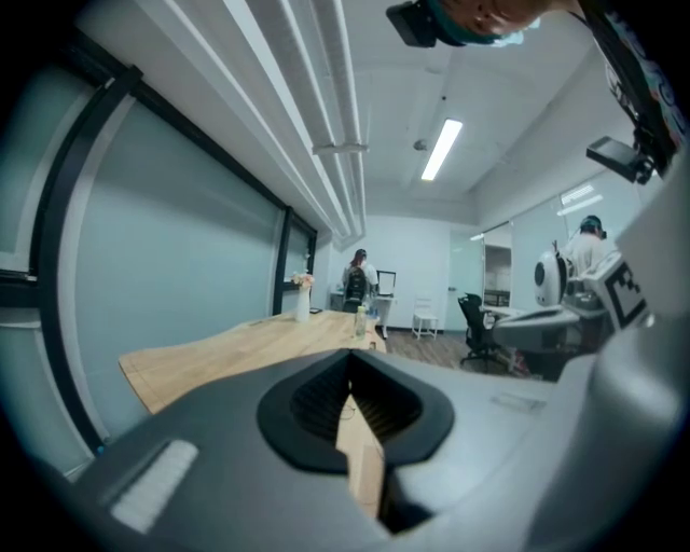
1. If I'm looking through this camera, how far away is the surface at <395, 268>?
I'd estimate 3.47 metres.
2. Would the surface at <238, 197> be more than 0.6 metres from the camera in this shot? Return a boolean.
true
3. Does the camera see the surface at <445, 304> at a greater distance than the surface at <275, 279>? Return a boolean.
true
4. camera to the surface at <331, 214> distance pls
I'd say 2.41 metres.
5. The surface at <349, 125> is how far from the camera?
About 0.81 metres from the camera.
